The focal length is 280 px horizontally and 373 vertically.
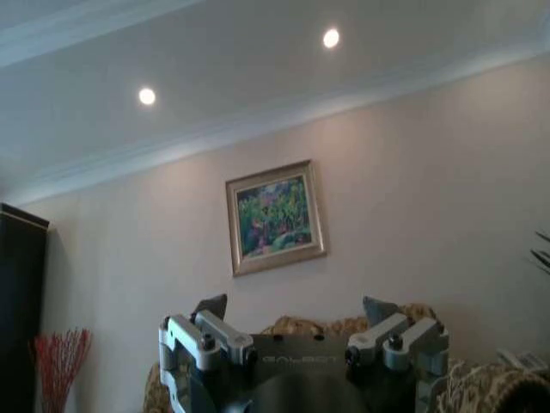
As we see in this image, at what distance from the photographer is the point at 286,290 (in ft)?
7.316

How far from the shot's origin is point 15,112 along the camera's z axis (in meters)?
2.130

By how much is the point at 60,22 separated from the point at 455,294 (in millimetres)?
3030

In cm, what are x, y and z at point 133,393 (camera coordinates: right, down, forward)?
(-114.6, 108.1, 218.9)

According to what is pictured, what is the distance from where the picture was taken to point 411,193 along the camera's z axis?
2.272 metres

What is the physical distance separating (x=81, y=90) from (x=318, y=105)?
1.902m

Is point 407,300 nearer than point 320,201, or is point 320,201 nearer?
point 407,300

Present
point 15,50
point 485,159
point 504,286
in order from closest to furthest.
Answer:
point 15,50, point 504,286, point 485,159

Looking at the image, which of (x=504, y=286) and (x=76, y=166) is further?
(x=76, y=166)

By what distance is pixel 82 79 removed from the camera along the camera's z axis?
78.70 inches

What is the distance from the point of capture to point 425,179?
2283mm

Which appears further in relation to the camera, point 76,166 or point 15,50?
point 76,166

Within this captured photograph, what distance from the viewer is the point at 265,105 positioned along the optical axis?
2.522 meters

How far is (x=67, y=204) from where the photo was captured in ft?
8.831

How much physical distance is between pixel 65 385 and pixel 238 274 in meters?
1.462

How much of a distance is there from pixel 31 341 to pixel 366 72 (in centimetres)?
333.0

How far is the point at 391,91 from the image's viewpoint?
2.494 metres

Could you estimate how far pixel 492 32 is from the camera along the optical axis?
89.90 inches

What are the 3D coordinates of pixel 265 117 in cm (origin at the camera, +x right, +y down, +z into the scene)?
(-12.2, -64.6, 256.5)

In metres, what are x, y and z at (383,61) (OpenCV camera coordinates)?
(0.888, -0.947, 2.347)

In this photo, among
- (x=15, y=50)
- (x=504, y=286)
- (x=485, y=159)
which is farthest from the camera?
(x=485, y=159)

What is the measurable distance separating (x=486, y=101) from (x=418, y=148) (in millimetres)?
664

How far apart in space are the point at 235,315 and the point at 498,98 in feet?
8.490
